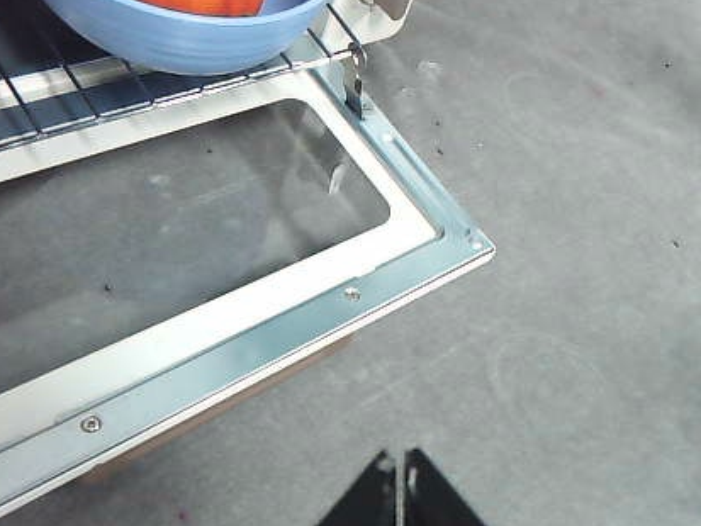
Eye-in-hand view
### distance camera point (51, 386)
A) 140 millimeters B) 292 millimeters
B)

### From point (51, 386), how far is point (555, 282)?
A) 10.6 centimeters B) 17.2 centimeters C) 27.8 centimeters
C)

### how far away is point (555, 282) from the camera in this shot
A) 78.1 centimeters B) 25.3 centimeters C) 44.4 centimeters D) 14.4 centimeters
C)

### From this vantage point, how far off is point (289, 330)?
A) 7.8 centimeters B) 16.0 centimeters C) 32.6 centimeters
C)

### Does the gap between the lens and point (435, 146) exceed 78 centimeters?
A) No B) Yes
A)

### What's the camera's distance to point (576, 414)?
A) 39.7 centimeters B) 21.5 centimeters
A)

